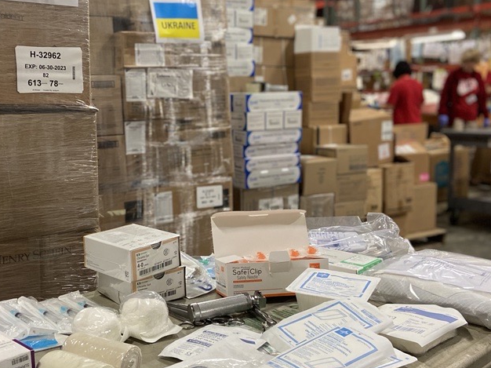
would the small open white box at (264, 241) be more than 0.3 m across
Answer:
no
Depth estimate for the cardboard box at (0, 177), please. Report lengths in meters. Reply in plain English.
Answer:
Roughly 1.44 m.
